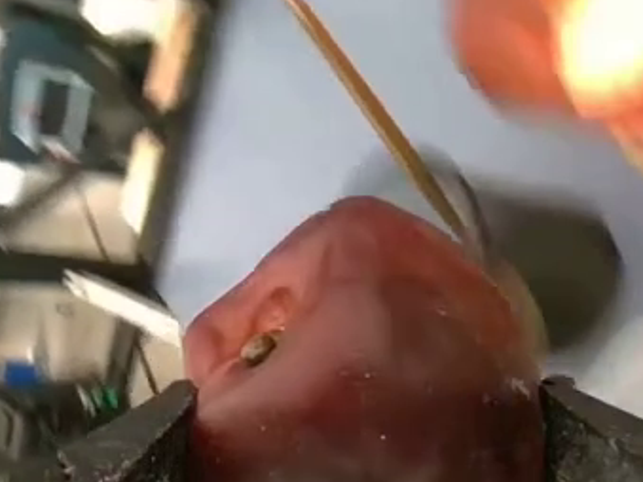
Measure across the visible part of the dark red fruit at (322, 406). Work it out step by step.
Real size ≈ 5.3 cm
Endpoints: (196, 417), (535, 390)
Apparent size = √((535 − 196)² + (417 − 390)²) = 340 px
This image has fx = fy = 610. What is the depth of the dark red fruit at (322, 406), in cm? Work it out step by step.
Depth = focal length × real size ÷ apparent size = 610 × 5.3 ÷ 340 = 9.5 cm
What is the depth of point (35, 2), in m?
2.266
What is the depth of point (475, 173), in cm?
35.2
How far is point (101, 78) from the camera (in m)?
2.508
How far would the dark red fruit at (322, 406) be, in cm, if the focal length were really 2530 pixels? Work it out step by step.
Depth = focal length × real size ÷ apparent size = 2530 × 5.3 ÷ 340 = 39.4 cm
